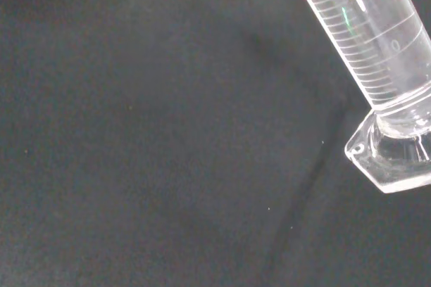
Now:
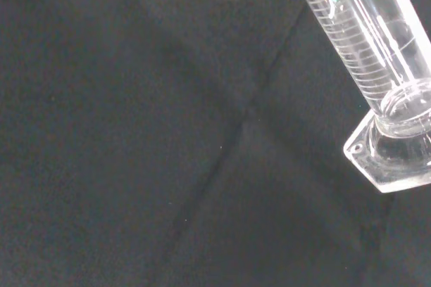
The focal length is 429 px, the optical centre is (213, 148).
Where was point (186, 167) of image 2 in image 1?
[283, 167]
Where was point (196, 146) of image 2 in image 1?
[291, 144]
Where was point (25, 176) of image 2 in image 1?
[111, 185]
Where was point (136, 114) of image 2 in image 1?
[218, 115]
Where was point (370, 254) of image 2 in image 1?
out of view
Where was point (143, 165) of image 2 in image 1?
[231, 168]
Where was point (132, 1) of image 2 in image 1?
[199, 5]
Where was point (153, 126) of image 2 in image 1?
[237, 127]
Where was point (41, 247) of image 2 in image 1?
[133, 258]
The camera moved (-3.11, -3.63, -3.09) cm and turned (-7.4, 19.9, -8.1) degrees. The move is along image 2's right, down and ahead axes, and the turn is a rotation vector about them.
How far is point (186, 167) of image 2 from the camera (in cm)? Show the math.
Same point in image 1: (283, 167)
Lens distortion: small
Without the rotation = (283, 167) rotated by (7.4, -19.9, 8.1) degrees = (133, 110)
Disparity in y = 110 − 167 = -57 px
Pixels from centre = 110 − 148 = -38 px
Depth = (focal length × move down − pixels from centre × move ahead) / disparity = (429 × (-3.63) − (-38) × (-3.09)) / (-57) = (-1557.27 − 117.42) / (-57) = -1674.69 / (-57) = 29.4 cm
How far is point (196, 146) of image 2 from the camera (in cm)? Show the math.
Same point in image 1: (291, 144)
Lens distortion: small
Without the rotation = (291, 144) rotated by (7.4, -19.9, 8.1) degrees = (145, 88)
Disparity in y = 88 − 146 = -58 px
Pixels from centre = 88 − 148 = -60 px
Depth = (focal length × move down − pixels from centre × move ahead) / disparity = (429 × (-3.63) − (-60) × (-3.09)) / (-58) = (-1557.27 − 185.4) / (-58) = -1742.67 / (-58) = 30.0 cm
